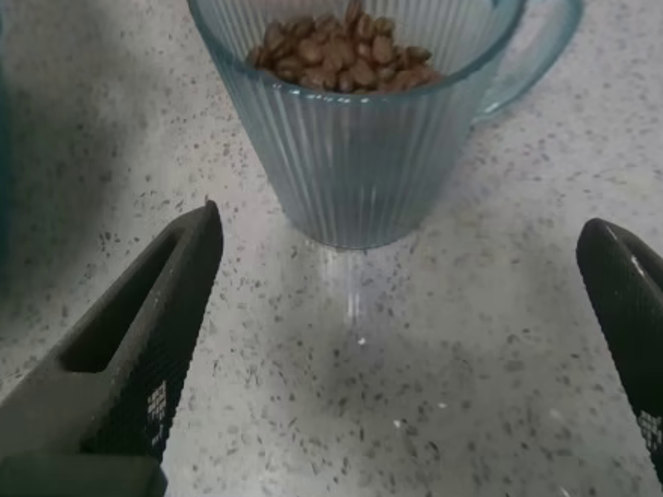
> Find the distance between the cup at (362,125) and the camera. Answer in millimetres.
About 115 millimetres.
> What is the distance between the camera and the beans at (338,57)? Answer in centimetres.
About 16.8 centimetres.
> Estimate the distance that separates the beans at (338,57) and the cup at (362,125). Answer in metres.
About 0.064 metres.
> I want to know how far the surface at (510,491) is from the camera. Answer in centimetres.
About 17.1 centimetres.
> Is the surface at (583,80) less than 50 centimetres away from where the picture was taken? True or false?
True.
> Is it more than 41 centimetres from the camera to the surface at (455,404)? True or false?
False.
